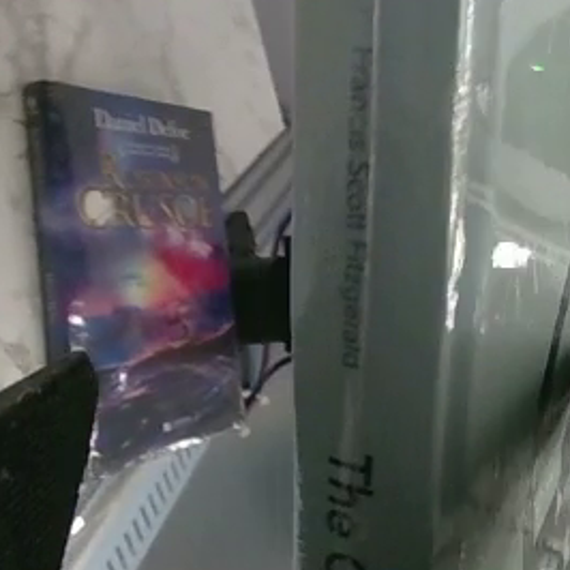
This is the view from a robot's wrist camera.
Suppose the robot wants the dark blue book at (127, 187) to leave its view as fast as possible. Should it rotate the camera left or right?
[a] left [b] right
-> b
If the dark blue book were shoved to the right across the picture, would it head toward the edge or the middle?
[a] the middle [b] the edge
-> a
